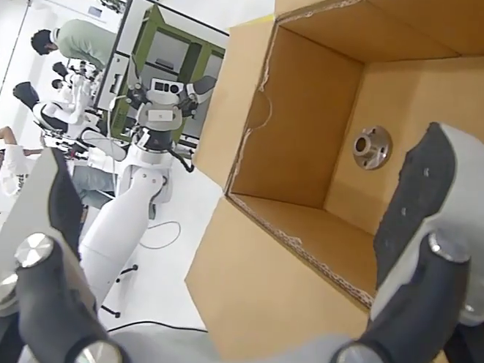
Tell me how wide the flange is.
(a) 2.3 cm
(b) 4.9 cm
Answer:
(b)
